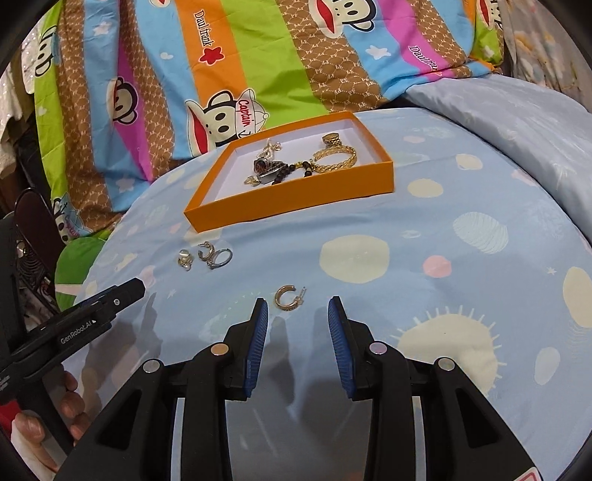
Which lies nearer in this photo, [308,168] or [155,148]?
[308,168]

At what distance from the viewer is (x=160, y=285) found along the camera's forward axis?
0.200 metres

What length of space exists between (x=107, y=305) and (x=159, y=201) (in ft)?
0.933

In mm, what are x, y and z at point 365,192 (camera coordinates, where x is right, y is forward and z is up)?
(62, 198, 44)

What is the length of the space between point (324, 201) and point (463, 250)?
12.6cm

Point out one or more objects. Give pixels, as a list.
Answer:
- gold hoop earring (288,297)

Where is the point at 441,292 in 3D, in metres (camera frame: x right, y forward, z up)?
(0.088, 0.118, -0.031)

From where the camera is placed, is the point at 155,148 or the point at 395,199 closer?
the point at 395,199

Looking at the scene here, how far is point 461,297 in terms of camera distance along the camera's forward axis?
0.110 metres

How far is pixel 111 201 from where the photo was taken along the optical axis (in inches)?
20.50

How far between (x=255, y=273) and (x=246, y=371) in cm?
10.7

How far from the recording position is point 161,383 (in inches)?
2.23

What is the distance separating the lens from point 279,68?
1.482ft

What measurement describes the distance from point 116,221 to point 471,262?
0.776 metres

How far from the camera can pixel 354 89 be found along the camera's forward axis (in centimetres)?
41.8

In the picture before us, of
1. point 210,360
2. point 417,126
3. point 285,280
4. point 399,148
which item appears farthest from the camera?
point 417,126

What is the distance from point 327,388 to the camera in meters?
0.102

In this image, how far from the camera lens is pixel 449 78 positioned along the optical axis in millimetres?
384
